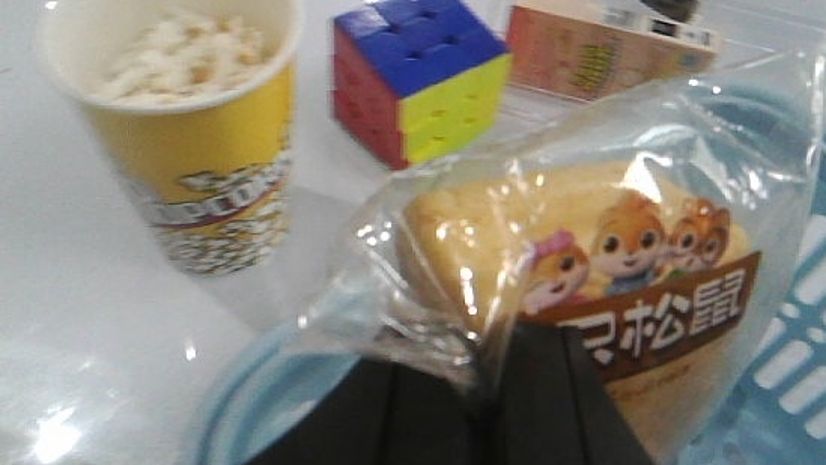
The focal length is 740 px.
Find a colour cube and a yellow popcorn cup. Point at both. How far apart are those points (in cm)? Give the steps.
Colour cube: at (419, 68), depth ≈ 48.7 cm
Yellow popcorn cup: at (202, 163), depth ≈ 38.0 cm
Offset in the image plane ≈ 12.3 cm
Depth offset = 48.7 − 38.0 = 10.7 cm
Straight-line distance = √(offset in the image plane² + depth offset²) = √(12.3² + 10.7²) = 16.3 cm
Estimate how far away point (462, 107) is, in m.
0.520
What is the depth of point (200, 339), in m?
0.462
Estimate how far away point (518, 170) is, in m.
0.127
